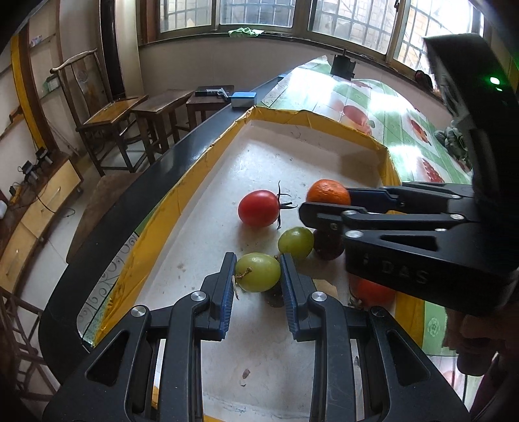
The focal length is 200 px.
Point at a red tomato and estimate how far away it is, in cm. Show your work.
Pixel: (258, 208)
Opposite edges: (238, 208), (279, 208)
Span in the image = 279 - 238 = 41 px
Real span ≈ 3.2 cm
Distance from the camera = focal length × real span / span in the image = 200 × 3.2 / 41 = 15.6 cm
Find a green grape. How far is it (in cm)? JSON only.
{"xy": [263, 274], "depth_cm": 10.6}
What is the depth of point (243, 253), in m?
0.153
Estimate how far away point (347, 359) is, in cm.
4.5
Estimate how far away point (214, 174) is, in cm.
18.9
